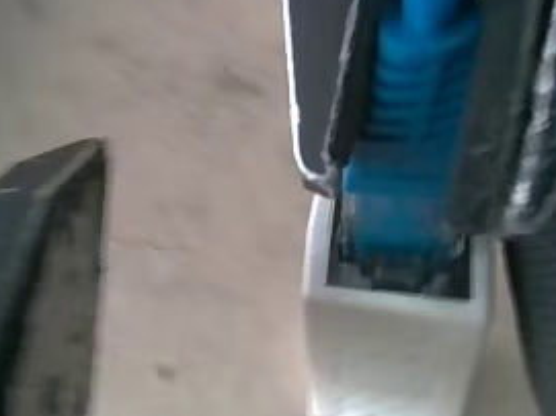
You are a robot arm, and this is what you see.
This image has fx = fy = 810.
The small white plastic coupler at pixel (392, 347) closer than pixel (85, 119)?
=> Yes
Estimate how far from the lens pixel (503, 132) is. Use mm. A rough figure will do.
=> 62 mm
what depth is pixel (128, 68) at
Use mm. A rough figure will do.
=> 149 mm
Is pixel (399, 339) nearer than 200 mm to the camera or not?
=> Yes
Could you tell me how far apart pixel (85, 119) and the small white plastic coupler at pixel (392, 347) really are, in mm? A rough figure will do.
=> 74 mm
